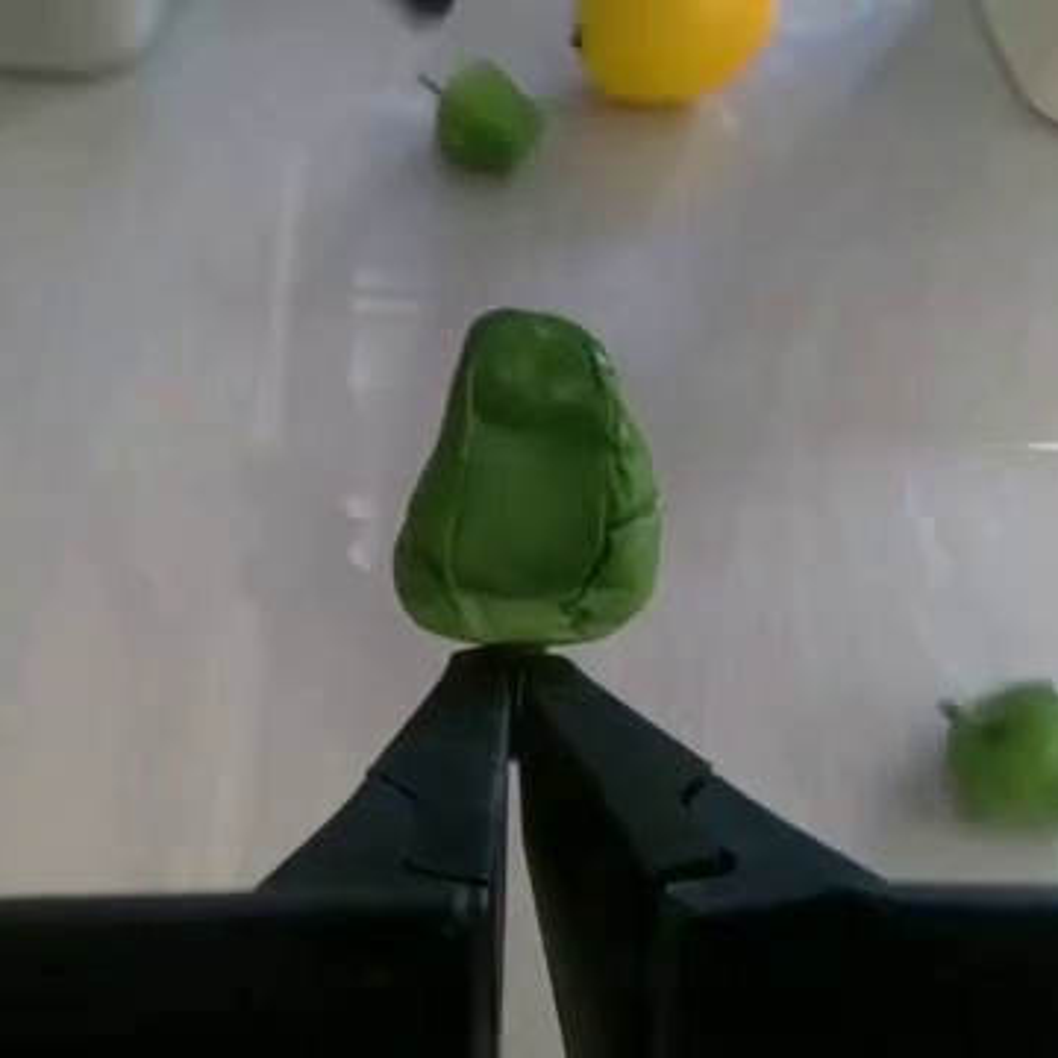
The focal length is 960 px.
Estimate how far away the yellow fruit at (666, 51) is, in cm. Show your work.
True size ≈ 5.8 cm
Edges: (583, 51), (756, 51)
Apparent size = 756 - 583 = 173 px
Distance = focal length × true size / apparent size = 960 × 5.8 / 173 = 32.2 cm
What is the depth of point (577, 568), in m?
0.107
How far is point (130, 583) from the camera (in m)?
0.229
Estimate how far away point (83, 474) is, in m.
0.245
